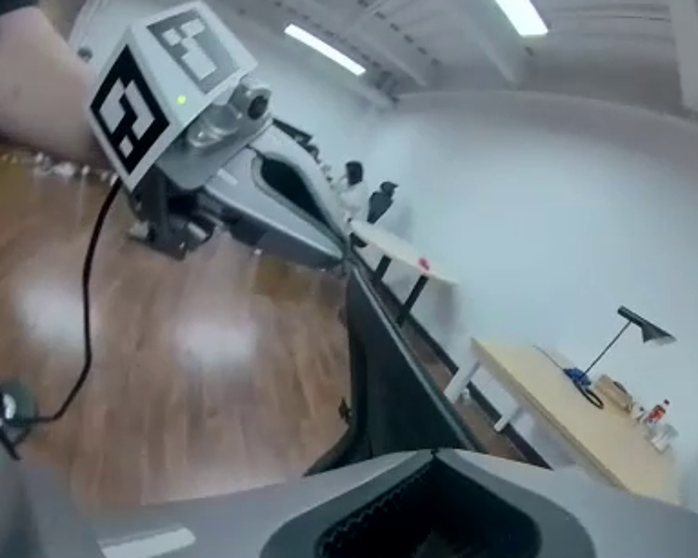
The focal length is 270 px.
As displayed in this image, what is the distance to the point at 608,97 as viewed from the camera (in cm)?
134.7

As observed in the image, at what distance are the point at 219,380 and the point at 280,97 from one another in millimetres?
5017

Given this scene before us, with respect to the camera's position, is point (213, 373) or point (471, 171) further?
point (471, 171)

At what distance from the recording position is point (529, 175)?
1.977 m

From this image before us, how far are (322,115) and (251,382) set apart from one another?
5094 mm

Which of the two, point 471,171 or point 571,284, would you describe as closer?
point 571,284

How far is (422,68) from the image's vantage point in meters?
3.532

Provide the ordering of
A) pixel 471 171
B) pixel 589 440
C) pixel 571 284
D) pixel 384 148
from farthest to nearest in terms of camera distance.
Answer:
pixel 384 148 > pixel 471 171 > pixel 571 284 > pixel 589 440

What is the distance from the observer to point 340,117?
5.114 metres

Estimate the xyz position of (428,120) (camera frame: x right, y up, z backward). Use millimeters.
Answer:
(988, 2265, -3565)

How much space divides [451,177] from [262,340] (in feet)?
8.221

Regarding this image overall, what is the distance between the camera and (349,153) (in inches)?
214.31

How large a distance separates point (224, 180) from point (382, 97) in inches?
221.46

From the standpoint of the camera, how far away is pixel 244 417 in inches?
45.93

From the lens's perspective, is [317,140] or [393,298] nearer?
[393,298]

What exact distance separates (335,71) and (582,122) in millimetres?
4227

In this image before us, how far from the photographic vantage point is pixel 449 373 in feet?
7.222

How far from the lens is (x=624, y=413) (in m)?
0.873

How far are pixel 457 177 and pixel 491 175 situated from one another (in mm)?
472

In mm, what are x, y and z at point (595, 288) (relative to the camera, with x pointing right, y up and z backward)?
(1593, -15, -1332)

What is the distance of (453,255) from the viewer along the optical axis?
256.9 cm

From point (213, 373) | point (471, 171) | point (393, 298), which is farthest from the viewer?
point (393, 298)

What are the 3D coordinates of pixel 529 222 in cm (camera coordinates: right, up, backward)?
(142.3, 50.5, -189.4)
